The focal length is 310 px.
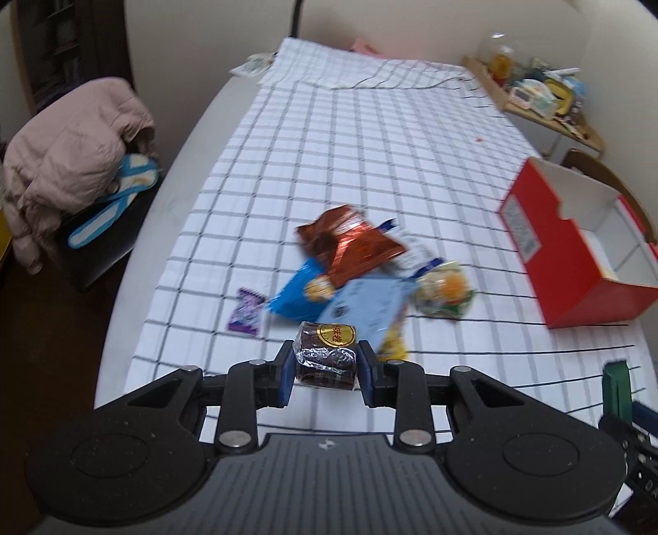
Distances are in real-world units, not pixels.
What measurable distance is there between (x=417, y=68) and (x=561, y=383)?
93.9cm

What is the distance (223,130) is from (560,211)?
0.528 meters

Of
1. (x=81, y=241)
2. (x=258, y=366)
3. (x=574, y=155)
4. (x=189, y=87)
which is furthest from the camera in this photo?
(x=189, y=87)

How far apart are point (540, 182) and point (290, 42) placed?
782mm

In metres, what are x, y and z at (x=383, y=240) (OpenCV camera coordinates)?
(0.053, -0.032, 0.287)

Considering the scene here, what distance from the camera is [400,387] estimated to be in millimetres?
84

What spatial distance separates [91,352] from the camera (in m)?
0.797

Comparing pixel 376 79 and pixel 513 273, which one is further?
pixel 376 79

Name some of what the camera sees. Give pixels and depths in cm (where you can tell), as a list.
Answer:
- pale blue packet (365, 307): 23.0 cm
- brown foil bag (350, 243): 27.6 cm
- small purple sachet (246, 310): 27.3 cm
- green-and-orange pack (444, 290): 28.4 cm
- pink jacket (69, 164)
- blue bag (304, 294): 26.1 cm

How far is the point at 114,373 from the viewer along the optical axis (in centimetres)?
22.4

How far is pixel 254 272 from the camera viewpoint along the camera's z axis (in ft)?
1.014

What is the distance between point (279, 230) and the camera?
0.348m

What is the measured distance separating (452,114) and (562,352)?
613mm

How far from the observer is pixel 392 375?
0.102m

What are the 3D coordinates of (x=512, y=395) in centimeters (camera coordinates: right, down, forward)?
(5.4, 3.5, 7.3)

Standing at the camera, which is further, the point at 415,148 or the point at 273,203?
the point at 415,148

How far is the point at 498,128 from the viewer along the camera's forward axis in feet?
2.139

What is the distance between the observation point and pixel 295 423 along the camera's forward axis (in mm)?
227
